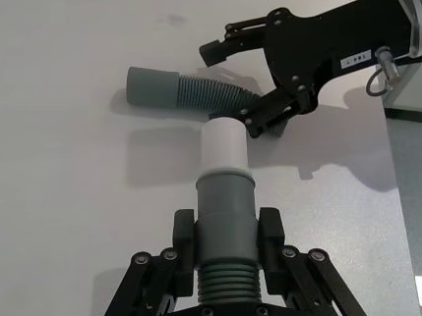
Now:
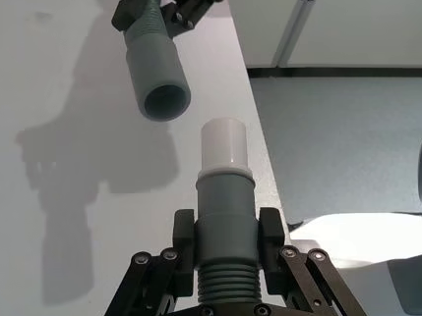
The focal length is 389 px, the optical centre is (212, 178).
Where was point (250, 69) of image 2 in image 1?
hidden
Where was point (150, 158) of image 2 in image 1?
[269, 183]
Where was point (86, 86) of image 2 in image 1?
hidden
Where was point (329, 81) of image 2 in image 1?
out of view
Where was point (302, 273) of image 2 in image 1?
on the gripper
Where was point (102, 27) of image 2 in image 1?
hidden
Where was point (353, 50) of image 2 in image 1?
out of view
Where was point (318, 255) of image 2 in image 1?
on the gripper
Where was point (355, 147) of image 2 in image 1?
out of view
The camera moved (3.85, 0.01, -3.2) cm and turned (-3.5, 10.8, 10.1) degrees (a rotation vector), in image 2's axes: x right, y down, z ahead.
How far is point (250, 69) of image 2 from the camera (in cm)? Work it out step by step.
Same point in image 1: hidden, so can't triangulate
Depth ≈ 173.0 cm
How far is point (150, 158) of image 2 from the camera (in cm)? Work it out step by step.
Same point in image 1: (269, 183)
Lens distortion: small
Without the rotation = (269, 183) rotated by (3.5, -10.8, -10.1) degrees = (194, 156)
Disparity in x = 194 - 150 = 44 px
Pixels from centre = 194 - 212 = -18 px
Depth = (focal length · move right - pixels from centre · move ahead) / disparity = (389 · 3.85 - (-18) · (-3.2)) / 44 = (1497.65 - 57.6) / 44 = 1440.05 / 44 = 32.7 cm
